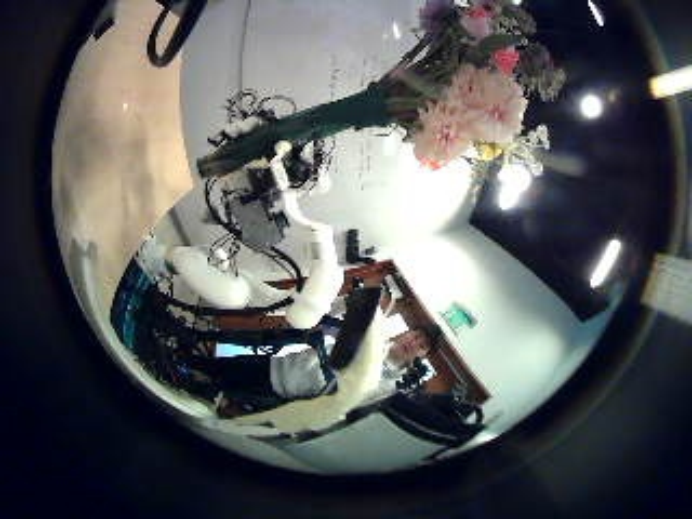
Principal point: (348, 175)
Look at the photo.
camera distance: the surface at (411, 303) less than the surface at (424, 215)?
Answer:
yes
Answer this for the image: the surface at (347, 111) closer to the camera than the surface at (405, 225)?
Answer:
yes
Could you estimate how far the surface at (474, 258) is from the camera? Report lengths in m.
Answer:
about 1.63 meters
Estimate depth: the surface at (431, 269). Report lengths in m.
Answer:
about 1.58 meters
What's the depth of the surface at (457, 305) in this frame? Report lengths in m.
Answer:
about 1.09 meters
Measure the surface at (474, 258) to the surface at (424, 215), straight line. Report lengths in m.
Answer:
about 0.96 meters
